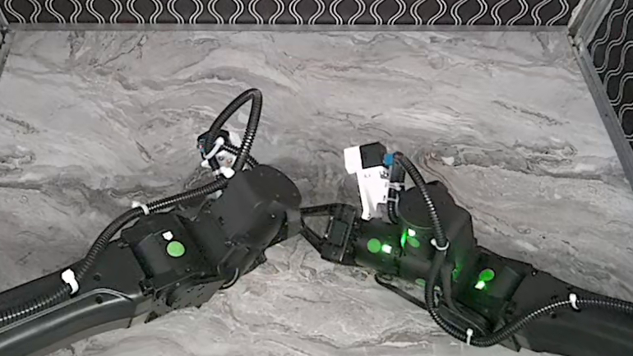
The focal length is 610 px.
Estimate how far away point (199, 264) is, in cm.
53.8
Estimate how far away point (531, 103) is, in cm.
111.7
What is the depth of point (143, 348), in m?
0.848
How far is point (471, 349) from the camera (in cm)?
84.6
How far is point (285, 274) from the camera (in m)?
0.911
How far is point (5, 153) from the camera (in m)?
1.042
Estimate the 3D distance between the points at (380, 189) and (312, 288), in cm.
25.5
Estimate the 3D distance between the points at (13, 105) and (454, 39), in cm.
84.4
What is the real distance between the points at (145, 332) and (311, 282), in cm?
24.9
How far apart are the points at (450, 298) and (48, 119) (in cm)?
74.7
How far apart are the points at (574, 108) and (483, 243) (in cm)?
34.2
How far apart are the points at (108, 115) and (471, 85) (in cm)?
66.9
